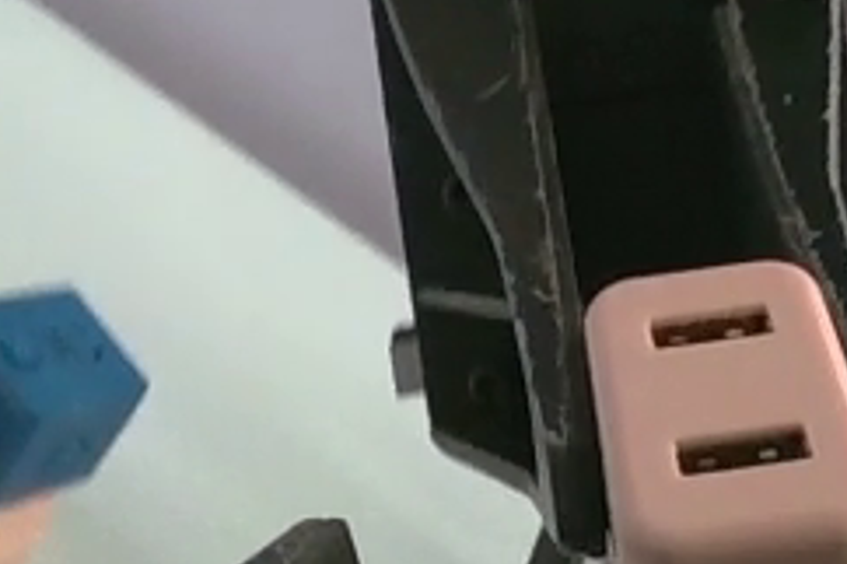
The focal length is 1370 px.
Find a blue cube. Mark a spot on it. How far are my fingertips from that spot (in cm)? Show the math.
Where the fingertips would meet: at (607, 548), depth ~ 14.9 cm
Blue cube: at (33, 373), depth ~ 52.0 cm
Forward = object depth - fingertip depth = 52.0 - 14.9 = 37.1 cm
Right of the fingertips ~ -22.4 cm
Down from the fingertips ~ -2.3 cm
Total distance = sqrt(forward**2 + right**2 + down**2) = sqrt(37.1**2 + (-22.4)**2 + (-2.3)**2) = 43.4 cm
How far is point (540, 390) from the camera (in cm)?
15.6
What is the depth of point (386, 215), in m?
0.920
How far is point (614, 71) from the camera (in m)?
0.218
